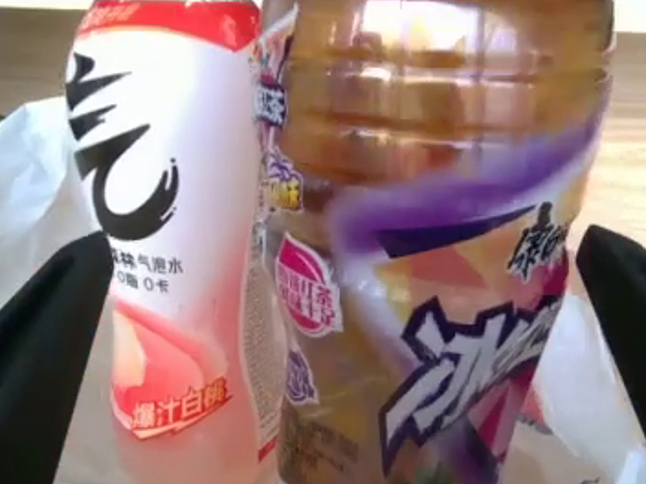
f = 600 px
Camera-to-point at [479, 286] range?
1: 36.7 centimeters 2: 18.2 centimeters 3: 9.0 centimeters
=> 3
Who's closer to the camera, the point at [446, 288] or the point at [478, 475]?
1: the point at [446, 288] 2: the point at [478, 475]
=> 1
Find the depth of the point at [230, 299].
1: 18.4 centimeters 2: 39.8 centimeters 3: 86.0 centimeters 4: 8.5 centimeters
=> 1
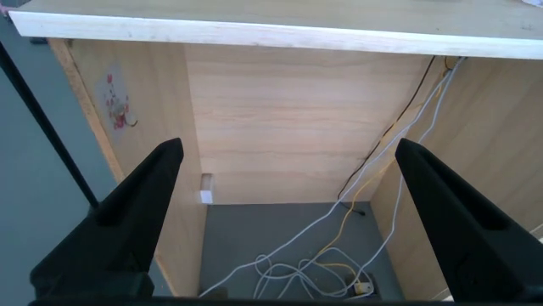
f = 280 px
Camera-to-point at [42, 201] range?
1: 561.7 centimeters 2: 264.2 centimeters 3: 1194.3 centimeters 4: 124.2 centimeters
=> 4
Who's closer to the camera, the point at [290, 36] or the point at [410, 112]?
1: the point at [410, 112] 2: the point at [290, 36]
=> 2
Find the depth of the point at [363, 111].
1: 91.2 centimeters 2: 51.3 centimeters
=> 1
